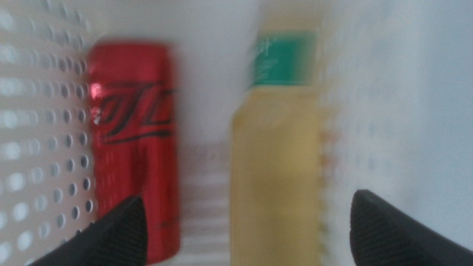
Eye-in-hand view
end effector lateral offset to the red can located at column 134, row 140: 7.0 cm left
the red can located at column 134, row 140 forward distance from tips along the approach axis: 9.9 cm
